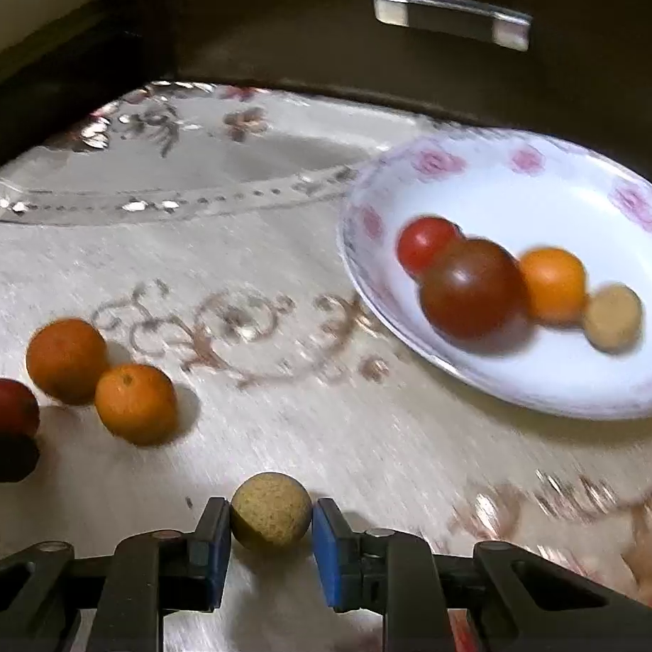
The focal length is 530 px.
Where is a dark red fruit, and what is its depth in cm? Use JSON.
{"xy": [472, 288], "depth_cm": 17.5}
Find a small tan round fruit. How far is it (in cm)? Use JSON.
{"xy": [272, 511], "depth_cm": 13.6}
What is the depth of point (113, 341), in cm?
23.0
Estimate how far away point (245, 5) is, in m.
0.299
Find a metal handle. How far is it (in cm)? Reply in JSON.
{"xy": [451, 16], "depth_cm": 22.9}
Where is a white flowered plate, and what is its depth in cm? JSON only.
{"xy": [650, 380], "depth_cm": 16.6}
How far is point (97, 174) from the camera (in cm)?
31.3
